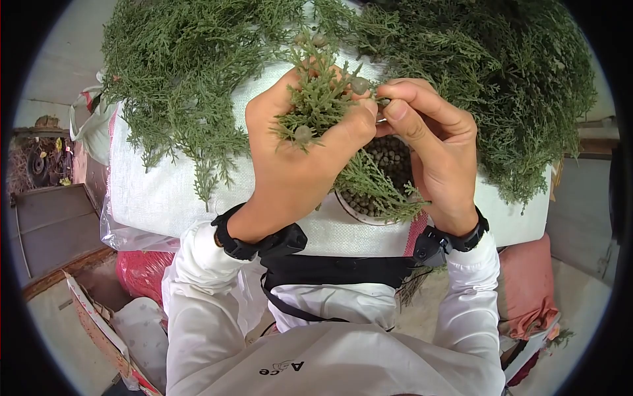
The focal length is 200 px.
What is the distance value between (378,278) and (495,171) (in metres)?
0.373

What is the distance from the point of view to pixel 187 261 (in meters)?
0.220

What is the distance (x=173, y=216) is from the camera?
27.1 cm

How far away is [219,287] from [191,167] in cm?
19.2

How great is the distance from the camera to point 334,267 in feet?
1.545

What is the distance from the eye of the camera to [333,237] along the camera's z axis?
10.87 inches

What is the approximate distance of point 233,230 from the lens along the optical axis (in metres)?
0.175

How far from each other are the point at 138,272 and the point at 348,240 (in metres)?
1.109

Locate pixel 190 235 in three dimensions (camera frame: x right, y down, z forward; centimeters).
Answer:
(-15.6, 5.2, 21.5)

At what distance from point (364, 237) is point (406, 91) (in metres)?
0.210

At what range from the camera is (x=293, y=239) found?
0.701 feet

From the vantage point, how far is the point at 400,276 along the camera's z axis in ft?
1.620

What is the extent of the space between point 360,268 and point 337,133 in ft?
1.450

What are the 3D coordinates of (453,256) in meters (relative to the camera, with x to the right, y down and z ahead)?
(0.198, 0.089, 0.233)

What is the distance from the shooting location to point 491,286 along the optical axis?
22.0 cm

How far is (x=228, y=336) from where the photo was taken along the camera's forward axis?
0.212 metres

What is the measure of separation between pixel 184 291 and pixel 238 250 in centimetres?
14.3

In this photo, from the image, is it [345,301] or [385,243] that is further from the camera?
[345,301]

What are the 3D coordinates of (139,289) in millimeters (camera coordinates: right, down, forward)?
(-968, 526, 693)
